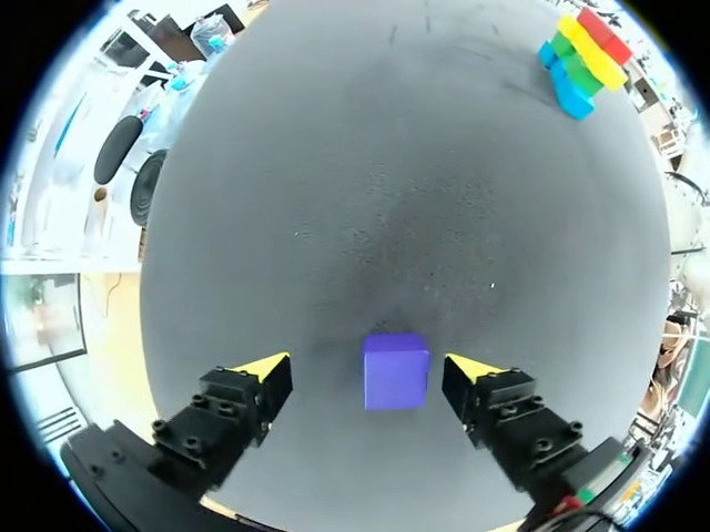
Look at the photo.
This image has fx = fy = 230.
The distance between the lens and the purple cube at column 396, row 371 is 97 mm.
The photo places the point at column 307, row 190 at a depth of 129 mm.
From the lens, the point at column 352, row 269 is about 128 mm away.
The camera is separated from the point at column 368, row 70 by 128 mm.
The camera's distance to the point at column 462, row 452 comes out to 125 mm.
